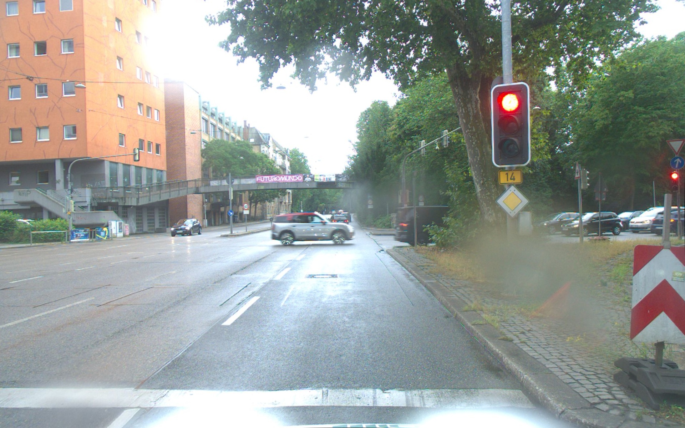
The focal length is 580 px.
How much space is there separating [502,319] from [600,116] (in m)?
54.6

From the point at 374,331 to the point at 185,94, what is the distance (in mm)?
75705

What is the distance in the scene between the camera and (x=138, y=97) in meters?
65.5

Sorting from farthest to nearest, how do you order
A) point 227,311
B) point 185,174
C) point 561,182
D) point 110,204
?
1. point 185,174
2. point 561,182
3. point 110,204
4. point 227,311

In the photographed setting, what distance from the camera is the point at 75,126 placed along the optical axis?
182ft

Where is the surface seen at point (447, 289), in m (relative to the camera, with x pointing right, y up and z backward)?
(1.85, -1.41, -10.76)

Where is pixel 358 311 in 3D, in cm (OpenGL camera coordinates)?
(17, -152, -908)

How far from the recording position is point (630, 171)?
181ft

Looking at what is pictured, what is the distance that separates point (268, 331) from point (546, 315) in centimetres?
383

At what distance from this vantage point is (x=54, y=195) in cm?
5486

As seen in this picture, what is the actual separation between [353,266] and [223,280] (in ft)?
14.3

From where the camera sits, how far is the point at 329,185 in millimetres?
74823

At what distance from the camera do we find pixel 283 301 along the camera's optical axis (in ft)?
34.1

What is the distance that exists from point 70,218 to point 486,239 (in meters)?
43.3

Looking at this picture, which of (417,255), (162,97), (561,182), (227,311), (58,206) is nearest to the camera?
(227,311)

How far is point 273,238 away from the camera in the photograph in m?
29.9

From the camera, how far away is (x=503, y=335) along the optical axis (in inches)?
278

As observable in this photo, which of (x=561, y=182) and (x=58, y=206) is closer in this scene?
(x=58, y=206)

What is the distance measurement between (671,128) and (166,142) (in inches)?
2202

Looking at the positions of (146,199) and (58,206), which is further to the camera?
(146,199)

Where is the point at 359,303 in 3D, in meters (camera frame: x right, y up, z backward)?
(0.20, -1.54, -10.02)

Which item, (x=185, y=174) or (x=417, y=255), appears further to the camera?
(x=185, y=174)

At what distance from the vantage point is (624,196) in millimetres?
63527
